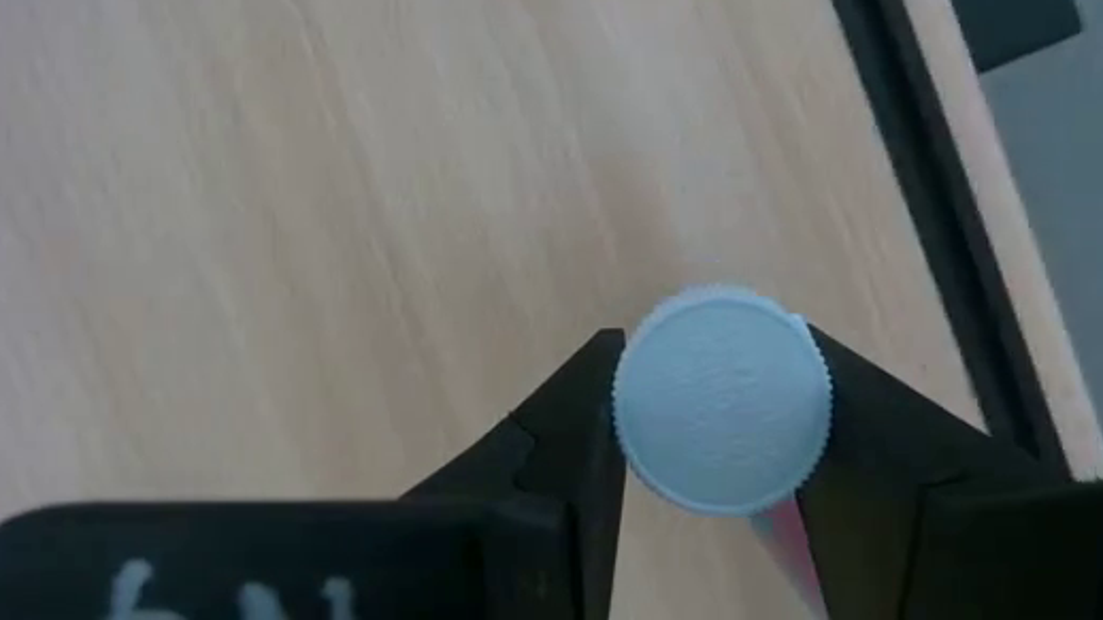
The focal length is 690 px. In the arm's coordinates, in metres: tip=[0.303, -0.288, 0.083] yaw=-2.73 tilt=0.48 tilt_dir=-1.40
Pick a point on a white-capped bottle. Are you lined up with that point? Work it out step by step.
White-capped bottle: at (725, 395)
Where the gripper would land: (694, 357)
Error right in the picture ≈ -0.002 m
Error up in the picture ≈ -0.002 m
Picture right, in the arm's axes = (cos(yaw), sin(yaw)) = (cos(-2.73), sin(-2.73)) = (-0.916, -0.400)
Picture up, in the arm's axes = (-sin(yaw), cos(yaw)) = (0.400, -0.916)
Move = error right × picture right + error up × picture up = -0.002 × (-0.916, -0.400) + (-0.002) × (0.400, -0.916) = (0.001, 0.003) m
New position = tip + move = (0.303, -0.288) + (0.001, 0.003) = (0.304, -0.285) m
Length of the move = √(0.001² + 0.003²) = 0.003 m
Lined up (within 0.02 m)? 0.003 < 0.02, so yes
